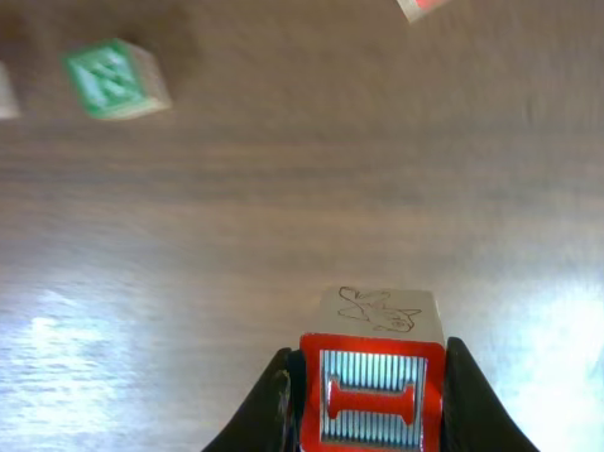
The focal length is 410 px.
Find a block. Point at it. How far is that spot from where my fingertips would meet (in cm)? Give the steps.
Where the fingertips would meet: at (356, 370), depth ≈ 9.5 cm
Block: at (114, 71), depth ≈ 20.2 cm
Ahead = object depth − fingertip depth = 20.2 − 9.5 = 10.7 cm
Right of the fingertips ≈ -12.2 cm
Down from the fingertips ≈ -11.0 cm
Straight-line distance = √(ahead² + right² + down²) = √(10.7² + (-12.2)² + (-11.0)²) = 19.6 cm
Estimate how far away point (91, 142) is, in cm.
23.8
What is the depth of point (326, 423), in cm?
8.7
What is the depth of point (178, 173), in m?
0.25
